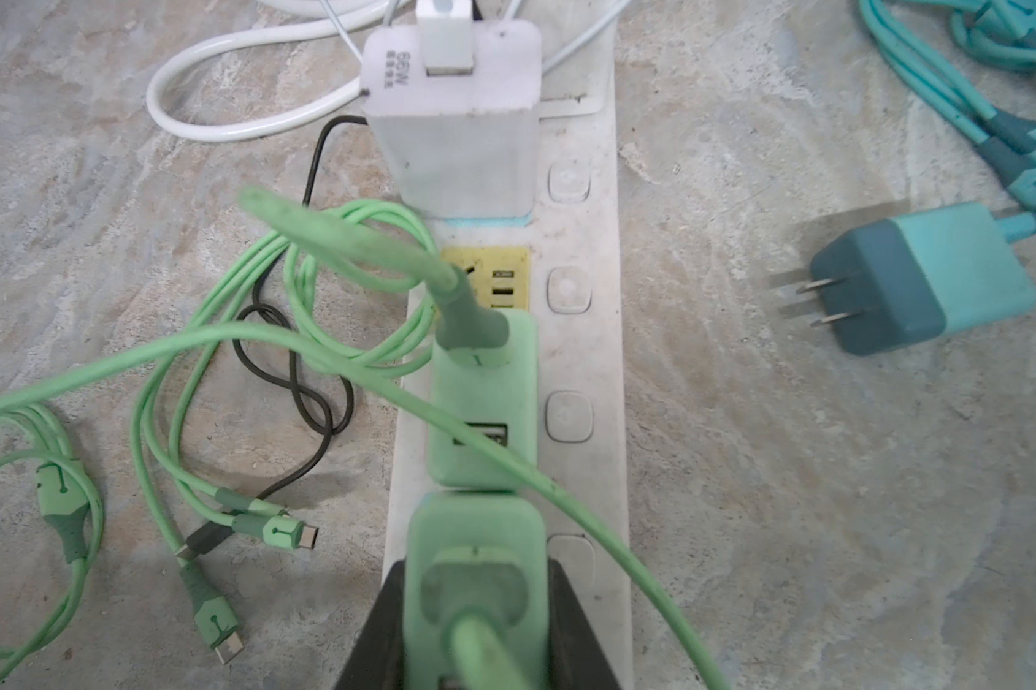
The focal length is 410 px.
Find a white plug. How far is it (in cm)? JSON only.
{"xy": [447, 29], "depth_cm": 10.3}
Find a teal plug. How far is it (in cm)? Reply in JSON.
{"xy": [917, 277], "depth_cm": 13.9}
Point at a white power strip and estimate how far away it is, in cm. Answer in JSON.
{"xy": [570, 234], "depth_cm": 15.6}
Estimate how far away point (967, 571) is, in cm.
14.0
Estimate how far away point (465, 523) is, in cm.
7.3
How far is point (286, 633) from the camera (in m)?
0.160
